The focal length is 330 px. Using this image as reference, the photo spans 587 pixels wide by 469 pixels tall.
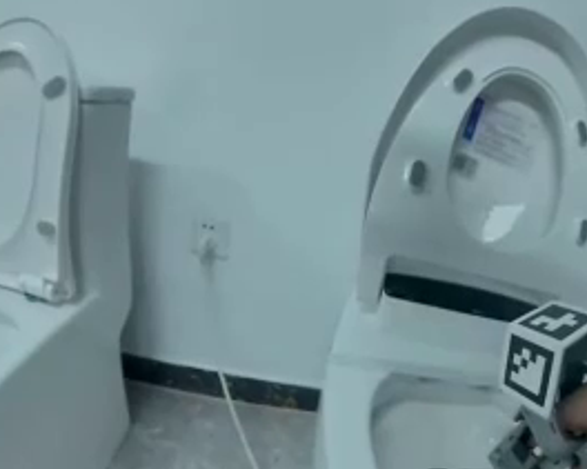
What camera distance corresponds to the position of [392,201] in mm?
466

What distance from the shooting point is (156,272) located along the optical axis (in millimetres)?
840

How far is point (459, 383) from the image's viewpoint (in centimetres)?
45.1

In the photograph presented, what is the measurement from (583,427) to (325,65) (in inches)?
27.10

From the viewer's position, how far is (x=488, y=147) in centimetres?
52.1

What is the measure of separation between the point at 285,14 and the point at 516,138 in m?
0.486

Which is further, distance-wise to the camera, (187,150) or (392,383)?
(187,150)

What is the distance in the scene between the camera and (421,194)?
460mm

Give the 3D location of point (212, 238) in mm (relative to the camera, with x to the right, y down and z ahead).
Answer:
(-176, 8, 787)

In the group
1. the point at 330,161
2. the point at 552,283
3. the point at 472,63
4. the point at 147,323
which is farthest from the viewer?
the point at 147,323

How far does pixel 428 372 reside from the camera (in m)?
0.447

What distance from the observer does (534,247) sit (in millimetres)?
426

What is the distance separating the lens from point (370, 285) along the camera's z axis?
1.626 ft

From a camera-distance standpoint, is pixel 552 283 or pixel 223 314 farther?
pixel 223 314

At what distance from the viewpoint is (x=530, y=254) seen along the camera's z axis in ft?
1.391

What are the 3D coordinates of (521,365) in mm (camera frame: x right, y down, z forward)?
(181, 106, 216)

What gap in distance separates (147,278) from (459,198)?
72.1 centimetres

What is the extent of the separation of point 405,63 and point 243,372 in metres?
0.808

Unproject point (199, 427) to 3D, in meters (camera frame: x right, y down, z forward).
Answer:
(-0.273, 0.471, 0.822)

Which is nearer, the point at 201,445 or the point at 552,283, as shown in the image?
the point at 552,283

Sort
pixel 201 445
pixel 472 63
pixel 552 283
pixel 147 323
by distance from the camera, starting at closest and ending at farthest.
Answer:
pixel 552 283 → pixel 472 63 → pixel 201 445 → pixel 147 323

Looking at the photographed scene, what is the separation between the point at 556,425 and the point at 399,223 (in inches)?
13.28

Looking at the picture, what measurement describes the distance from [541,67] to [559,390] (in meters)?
0.563
